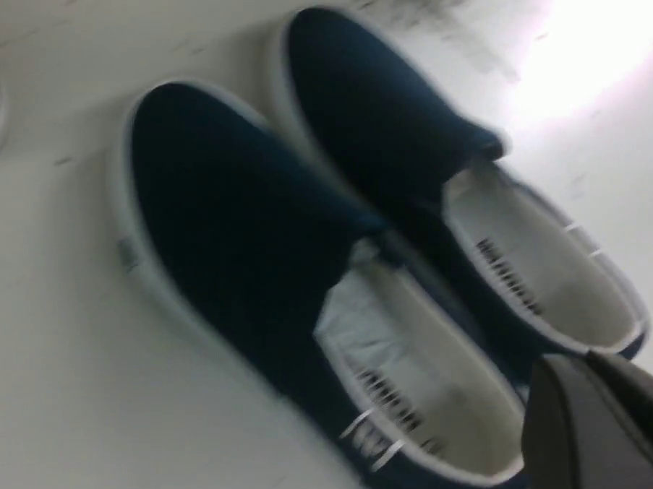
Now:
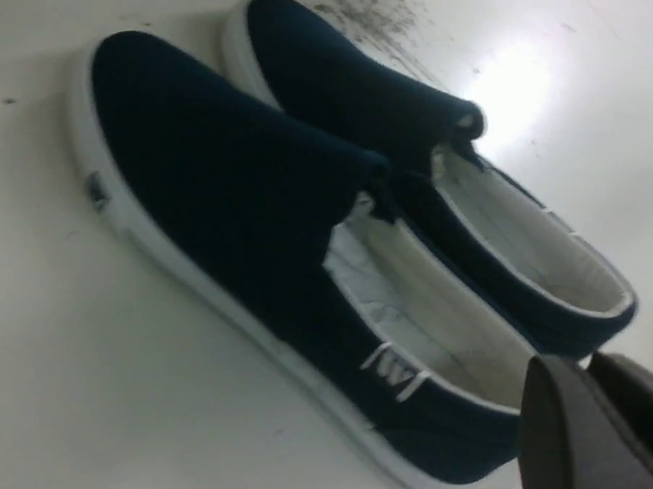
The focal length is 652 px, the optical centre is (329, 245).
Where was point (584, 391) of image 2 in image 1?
on the gripper
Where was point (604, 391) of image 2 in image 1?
on the gripper
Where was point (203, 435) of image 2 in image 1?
out of view
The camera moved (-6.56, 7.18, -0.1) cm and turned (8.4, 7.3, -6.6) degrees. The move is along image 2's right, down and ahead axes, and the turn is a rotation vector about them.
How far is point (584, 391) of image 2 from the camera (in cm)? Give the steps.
Match in image 1: it moves with the camera, so can't triangulate
Depth ~ 10.2 cm
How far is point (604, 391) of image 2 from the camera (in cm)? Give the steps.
Match in image 1: it moves with the camera, so can't triangulate
Depth ~ 10.3 cm
